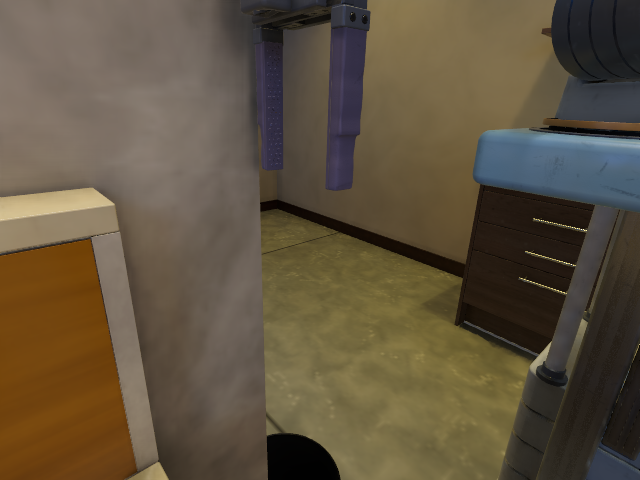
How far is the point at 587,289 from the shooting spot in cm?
61.8

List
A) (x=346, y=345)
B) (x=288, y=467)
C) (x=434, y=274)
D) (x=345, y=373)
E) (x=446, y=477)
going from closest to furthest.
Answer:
(x=288, y=467), (x=446, y=477), (x=345, y=373), (x=346, y=345), (x=434, y=274)

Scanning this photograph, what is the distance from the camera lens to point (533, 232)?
156.3cm

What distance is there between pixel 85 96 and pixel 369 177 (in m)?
2.77

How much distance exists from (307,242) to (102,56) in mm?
2795

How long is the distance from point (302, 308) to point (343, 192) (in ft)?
4.59

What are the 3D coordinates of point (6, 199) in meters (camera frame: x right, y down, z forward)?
(-0.192, -0.025, 0.225)

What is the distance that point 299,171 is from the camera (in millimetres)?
3563

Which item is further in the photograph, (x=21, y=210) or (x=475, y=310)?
(x=475, y=310)

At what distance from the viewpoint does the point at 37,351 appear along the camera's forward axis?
21.8 centimetres

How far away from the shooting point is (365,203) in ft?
9.90

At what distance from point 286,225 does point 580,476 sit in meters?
3.00

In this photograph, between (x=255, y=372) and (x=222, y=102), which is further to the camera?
(x=255, y=372)

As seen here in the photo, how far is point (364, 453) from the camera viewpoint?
48.04 inches

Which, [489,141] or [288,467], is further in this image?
[288,467]

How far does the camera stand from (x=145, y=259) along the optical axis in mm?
302

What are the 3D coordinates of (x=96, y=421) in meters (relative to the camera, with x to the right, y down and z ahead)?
(-0.155, 0.126, 0.255)

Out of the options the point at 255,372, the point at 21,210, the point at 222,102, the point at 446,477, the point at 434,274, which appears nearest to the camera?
the point at 21,210

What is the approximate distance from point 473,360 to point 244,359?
155.8 centimetres

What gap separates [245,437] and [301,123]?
3.23 m

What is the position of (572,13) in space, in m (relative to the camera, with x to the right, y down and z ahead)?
(0.208, -0.187, 0.304)

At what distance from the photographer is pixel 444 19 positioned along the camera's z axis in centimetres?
222.3

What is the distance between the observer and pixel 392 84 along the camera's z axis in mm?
2588
